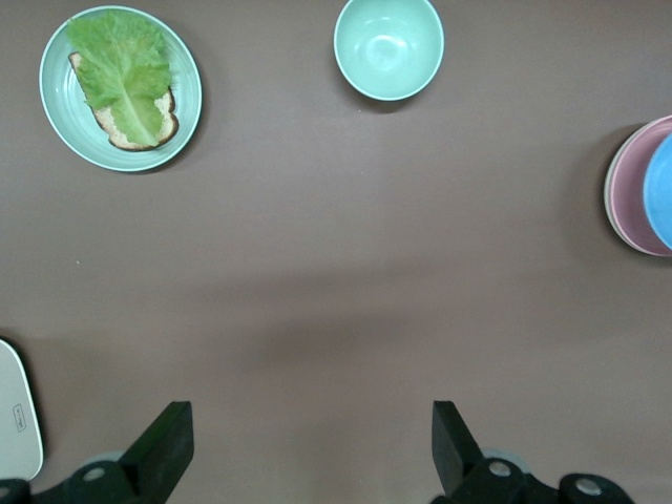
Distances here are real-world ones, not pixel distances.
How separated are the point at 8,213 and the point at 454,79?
24.99 inches

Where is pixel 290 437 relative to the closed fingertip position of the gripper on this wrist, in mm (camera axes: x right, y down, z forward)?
(-65, 217, 461)

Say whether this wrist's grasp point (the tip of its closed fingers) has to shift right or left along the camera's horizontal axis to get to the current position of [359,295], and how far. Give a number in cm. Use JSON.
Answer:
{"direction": "right", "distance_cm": 4.0}

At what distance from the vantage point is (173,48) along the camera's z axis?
20.37 inches

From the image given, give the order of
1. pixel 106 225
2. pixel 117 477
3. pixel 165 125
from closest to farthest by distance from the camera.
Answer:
pixel 117 477 < pixel 165 125 < pixel 106 225

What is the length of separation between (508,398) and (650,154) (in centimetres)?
40.1

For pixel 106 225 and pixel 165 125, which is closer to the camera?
pixel 165 125

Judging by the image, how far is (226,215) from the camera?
565 mm

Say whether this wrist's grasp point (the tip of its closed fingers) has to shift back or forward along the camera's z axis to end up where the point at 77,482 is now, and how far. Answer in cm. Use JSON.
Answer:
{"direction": "back", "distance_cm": 6.3}

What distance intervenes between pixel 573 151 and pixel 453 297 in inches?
10.60

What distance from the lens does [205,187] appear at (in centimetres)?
55.8

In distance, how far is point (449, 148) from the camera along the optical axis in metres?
0.566

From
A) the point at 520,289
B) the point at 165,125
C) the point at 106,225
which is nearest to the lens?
the point at 165,125

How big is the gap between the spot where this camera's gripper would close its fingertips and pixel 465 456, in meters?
0.068

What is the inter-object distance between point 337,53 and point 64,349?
0.558 m

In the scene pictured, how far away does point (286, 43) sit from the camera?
53.4 cm

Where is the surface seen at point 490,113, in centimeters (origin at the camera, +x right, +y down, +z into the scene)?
(21.0, -19.8, 56.1)

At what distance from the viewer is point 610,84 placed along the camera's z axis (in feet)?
1.845

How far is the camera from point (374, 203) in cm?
57.3

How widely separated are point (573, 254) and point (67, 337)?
0.751 meters

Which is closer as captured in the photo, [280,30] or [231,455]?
[280,30]

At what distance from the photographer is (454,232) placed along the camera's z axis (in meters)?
0.586

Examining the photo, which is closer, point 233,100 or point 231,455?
point 233,100

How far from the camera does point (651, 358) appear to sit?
0.634 m

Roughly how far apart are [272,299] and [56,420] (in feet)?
1.231

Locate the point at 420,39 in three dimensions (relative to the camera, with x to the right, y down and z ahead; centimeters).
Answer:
(10.3, -27.7, 51.5)

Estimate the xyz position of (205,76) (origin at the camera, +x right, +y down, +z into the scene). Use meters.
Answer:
(-0.178, -0.239, 0.536)
